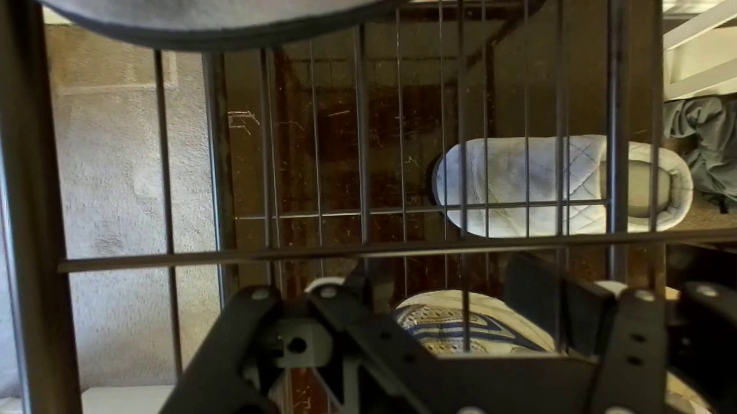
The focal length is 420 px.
The shoe rack at (346, 207) is at a depth of forty-four centimetres.
Of pixel (425, 380) and pixel (139, 68), the one sitting further away is pixel (139, 68).
Depth comparison of pixel (410, 233) and pixel (289, 318): the farther is pixel (410, 233).
In the depth comparison of pixel (124, 332) and pixel (497, 361), the closer one is pixel (497, 361).
Pixel (637, 215) sits forty-two centimetres from the camera.
The vector from the shoe rack at (346, 207) to pixel (289, 318) has a length of thirty-three centimetres.
